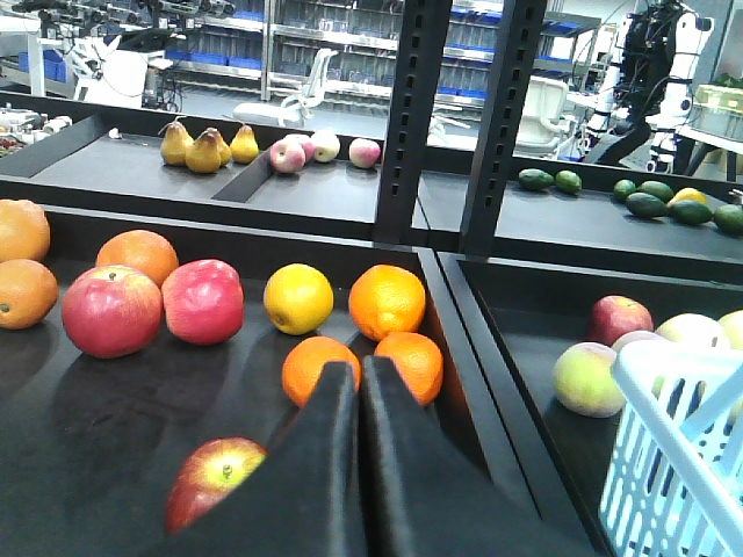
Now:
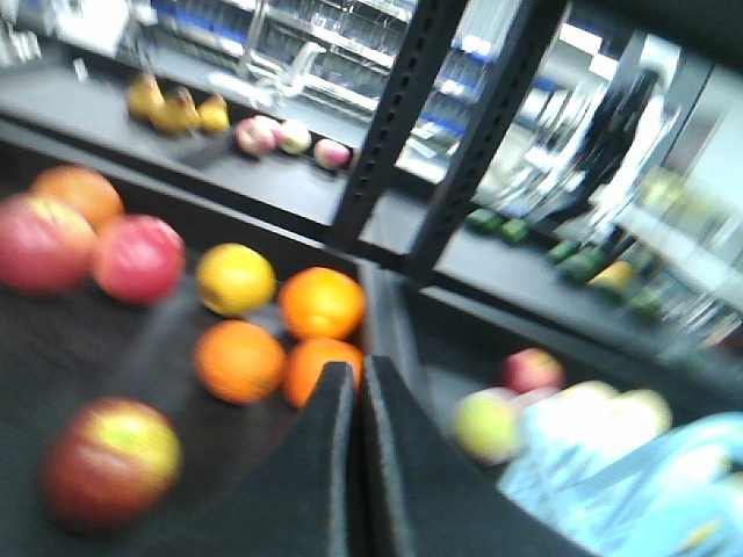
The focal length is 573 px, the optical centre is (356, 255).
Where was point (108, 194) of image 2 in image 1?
[162, 246]
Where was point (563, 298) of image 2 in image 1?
[641, 234]
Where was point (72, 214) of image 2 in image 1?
[134, 273]
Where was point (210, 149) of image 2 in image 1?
[248, 177]
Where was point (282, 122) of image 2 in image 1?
[311, 134]
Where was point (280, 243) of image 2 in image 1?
[333, 251]
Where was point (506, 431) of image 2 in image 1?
[609, 380]
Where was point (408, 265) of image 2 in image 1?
[465, 241]
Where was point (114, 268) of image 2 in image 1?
[184, 315]
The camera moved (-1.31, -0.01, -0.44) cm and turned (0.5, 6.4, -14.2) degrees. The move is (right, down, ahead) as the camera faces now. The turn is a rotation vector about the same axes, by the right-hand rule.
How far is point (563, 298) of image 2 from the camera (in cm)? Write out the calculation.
Same point in image 1: (641, 234)
Lens distortion: small
Corrected for the turn = (641, 234) rotated by (-0.5, -6.4, 14.2) degrees = (562, 299)
Parallax in x = 562 − 563 = -1 px, too small to triangulate
Estimated depth ≈ 134.6 cm
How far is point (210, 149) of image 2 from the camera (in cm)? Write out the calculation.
Same point in image 1: (248, 177)
Lens distortion: small
Corrected for the turn = (248, 177) rotated by (-0.5, -6.4, 14.2) degrees = (204, 147)
Parallax in x = 204 − 210 = -6 px, too small to triangulate
Estimated depth ≈ 119.1 cm
